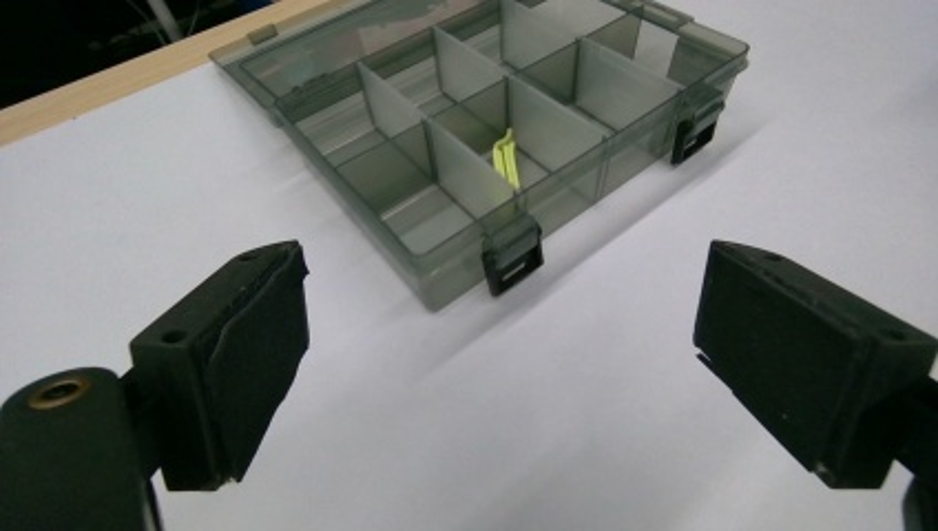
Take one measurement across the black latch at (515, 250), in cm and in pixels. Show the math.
Real size ≈ 2.7 cm
Opposite edges: (484, 270), (541, 235)
Size in the image = sqrt((541 - 484)^2 + (270 - 235)^2) = 67 px
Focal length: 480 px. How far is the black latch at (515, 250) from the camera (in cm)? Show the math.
Distance from the camera = focal length * real size / size in the image = 480 * 2.7 / 67 = 19.3 cm
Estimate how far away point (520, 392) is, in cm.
17.8
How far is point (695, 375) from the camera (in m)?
0.18
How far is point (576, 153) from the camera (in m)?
0.22
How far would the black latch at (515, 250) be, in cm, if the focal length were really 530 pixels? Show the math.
Distance from the camera = focal length * real size / size in the image = 530 * 2.7 / 67 = 21.4 cm
